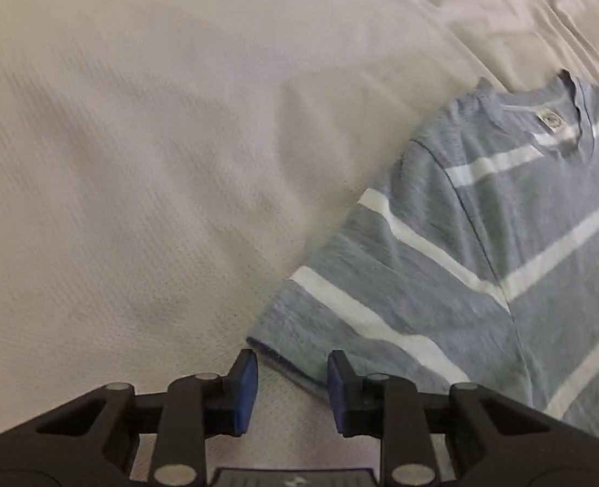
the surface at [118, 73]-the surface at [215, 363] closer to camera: surface at [215, 363]
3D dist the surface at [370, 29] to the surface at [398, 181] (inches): 6.6
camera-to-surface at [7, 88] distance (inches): 7.8
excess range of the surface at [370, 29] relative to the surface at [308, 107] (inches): 2.5
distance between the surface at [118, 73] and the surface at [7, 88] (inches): 3.1
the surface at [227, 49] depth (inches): 10.0
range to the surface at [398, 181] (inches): 9.2
